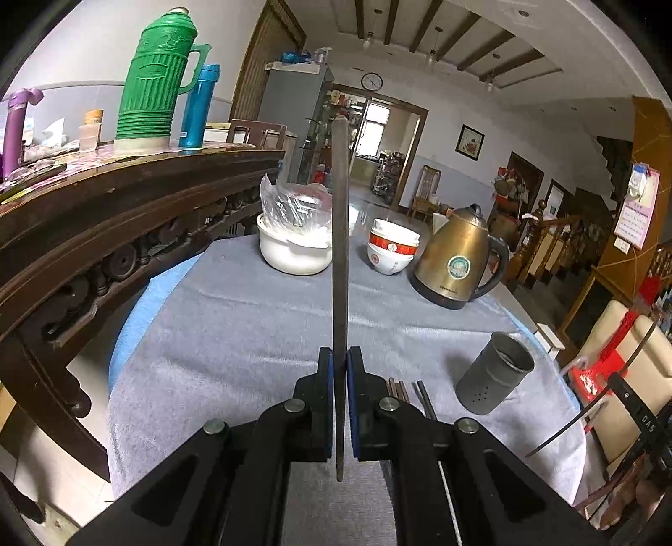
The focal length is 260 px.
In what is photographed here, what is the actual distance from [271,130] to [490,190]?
449.8cm

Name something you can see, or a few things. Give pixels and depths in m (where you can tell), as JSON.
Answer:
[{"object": "wooden sideboard", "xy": [105, 219]}, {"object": "grey cloth", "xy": [235, 328], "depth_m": 0.345}, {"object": "dark chopstick", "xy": [340, 234]}]

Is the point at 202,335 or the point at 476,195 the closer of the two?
the point at 202,335

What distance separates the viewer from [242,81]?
178.6cm

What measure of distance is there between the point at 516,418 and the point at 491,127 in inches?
207.45

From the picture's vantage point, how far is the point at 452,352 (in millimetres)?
422

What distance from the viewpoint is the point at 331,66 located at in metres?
3.31

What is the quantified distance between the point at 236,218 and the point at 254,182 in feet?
0.42

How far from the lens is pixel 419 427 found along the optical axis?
0.211 feet

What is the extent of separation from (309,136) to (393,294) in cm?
273.8

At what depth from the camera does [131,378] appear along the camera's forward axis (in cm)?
21.6

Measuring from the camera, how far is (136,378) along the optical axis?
0.22 meters

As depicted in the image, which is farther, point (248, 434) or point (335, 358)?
point (335, 358)

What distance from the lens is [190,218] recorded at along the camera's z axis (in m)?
0.45

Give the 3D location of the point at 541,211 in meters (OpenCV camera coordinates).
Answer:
(2.585, -0.958, 2.361)

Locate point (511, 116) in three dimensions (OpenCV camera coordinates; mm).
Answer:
(3397, -3307, 3265)

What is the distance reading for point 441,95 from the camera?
336.5 centimetres

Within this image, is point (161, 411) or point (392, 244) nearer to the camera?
point (161, 411)
